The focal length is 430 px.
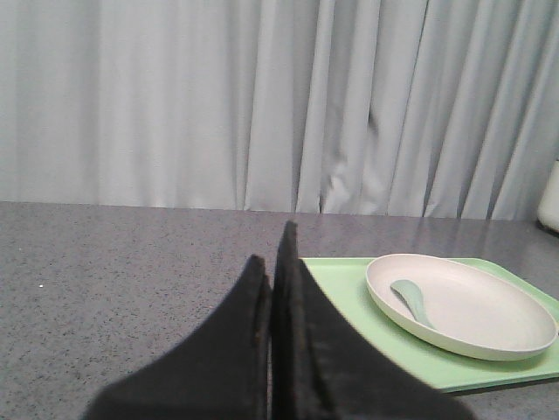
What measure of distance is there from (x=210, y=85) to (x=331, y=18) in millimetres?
248

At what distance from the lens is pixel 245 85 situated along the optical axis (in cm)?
78.1

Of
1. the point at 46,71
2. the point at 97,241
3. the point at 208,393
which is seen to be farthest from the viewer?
the point at 46,71

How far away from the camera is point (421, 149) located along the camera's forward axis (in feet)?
3.083

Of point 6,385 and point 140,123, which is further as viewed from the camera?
point 140,123

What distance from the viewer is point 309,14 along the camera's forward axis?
2.544 ft

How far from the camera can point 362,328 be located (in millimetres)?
489

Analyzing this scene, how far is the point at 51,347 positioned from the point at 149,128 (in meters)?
0.437

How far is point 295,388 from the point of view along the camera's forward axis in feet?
0.224

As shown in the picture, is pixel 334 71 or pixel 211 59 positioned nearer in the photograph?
pixel 211 59

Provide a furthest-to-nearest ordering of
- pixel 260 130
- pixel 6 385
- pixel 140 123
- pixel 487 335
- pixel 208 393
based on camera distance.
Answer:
pixel 260 130 > pixel 140 123 > pixel 487 335 > pixel 6 385 > pixel 208 393

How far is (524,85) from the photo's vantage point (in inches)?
37.29

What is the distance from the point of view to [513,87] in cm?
93.1

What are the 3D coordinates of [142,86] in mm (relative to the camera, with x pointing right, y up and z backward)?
(-231, 175, -724)

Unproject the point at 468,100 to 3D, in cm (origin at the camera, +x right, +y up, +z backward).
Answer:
(39.8, 19.1, -91.1)

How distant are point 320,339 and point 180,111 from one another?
724 millimetres

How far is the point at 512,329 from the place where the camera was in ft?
1.753

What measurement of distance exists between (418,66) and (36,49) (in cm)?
68.4

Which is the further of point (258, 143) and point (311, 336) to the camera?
point (258, 143)

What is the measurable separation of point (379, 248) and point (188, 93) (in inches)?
16.96

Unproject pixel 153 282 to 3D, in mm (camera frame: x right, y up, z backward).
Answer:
(-156, -113, -529)

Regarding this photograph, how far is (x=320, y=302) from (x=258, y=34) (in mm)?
733

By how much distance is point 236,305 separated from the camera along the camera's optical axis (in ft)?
0.284
